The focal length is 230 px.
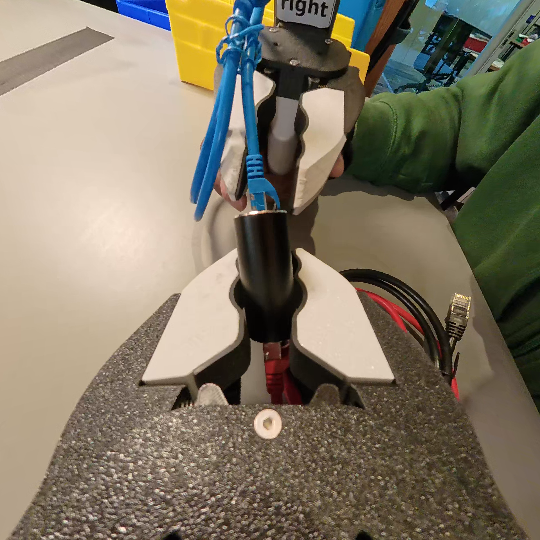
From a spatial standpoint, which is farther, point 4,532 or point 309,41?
point 309,41

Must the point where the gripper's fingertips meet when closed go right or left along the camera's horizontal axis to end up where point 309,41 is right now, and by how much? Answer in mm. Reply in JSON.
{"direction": "right", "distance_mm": 28}

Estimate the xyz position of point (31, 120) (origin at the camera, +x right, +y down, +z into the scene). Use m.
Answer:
(-0.254, -0.159, 0.241)

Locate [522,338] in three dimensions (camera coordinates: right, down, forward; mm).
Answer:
(235, 64, 211)

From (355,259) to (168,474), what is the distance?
23.0 centimetres

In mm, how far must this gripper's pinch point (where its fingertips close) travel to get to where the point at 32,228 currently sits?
190

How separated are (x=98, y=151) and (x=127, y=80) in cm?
17.6

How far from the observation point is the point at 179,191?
9.22 inches

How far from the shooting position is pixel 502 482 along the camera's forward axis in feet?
0.513

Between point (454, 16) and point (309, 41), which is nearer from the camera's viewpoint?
point (309, 41)

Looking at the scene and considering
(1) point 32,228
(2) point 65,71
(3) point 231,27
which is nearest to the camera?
(3) point 231,27

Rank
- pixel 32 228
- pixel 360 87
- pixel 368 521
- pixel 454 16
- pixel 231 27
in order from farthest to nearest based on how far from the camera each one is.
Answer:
pixel 454 16, pixel 32 228, pixel 360 87, pixel 231 27, pixel 368 521

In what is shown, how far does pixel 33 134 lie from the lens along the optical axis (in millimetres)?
231

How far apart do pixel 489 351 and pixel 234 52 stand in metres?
0.305

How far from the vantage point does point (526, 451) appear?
0.172 m

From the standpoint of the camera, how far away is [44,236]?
17.6cm

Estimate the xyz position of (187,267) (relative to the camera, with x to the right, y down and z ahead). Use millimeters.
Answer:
(-69, -2, 191)

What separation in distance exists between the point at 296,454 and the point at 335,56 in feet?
0.707

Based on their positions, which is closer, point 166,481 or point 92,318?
point 166,481

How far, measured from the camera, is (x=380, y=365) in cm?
6.6

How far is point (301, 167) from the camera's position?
11.6 centimetres

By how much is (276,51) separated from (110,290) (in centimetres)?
20.1

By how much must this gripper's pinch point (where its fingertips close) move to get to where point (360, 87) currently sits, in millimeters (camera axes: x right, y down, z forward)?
(60, -110, 5)

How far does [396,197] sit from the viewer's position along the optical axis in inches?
12.74

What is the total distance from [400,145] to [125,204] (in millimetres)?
307

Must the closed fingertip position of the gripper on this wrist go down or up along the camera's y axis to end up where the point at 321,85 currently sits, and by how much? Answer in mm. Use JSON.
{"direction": "up", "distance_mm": 116}

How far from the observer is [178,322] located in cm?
7.9
